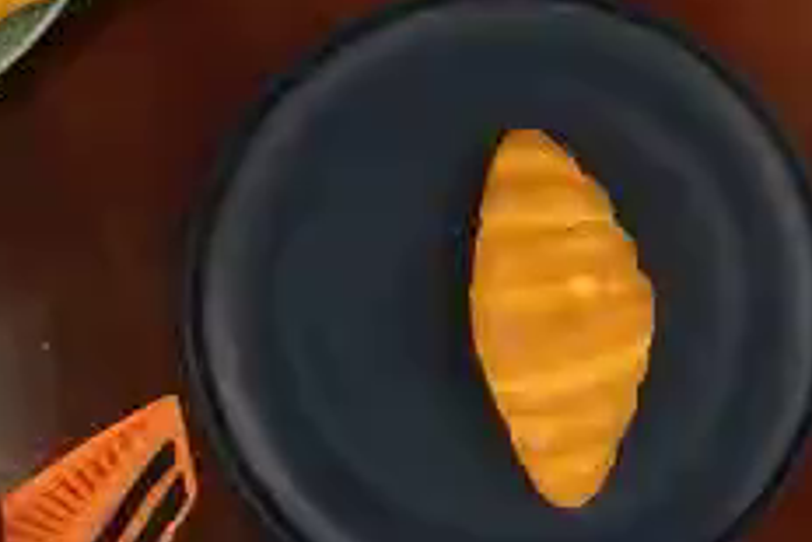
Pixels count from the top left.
Q: Teleop here, how wide is the croissant so I can set the jaws in cm?
A: ~6.8 centimeters
Q: Out of the croissant and the round dark plate, which is closer in?
A: The croissant
Q: What is the longest measurement of the croissant in cm?
A: ~13.7 centimeters
Q: What's the straight distance from the round dark plate over to the croissant in cm?
A: ~11.9 centimeters
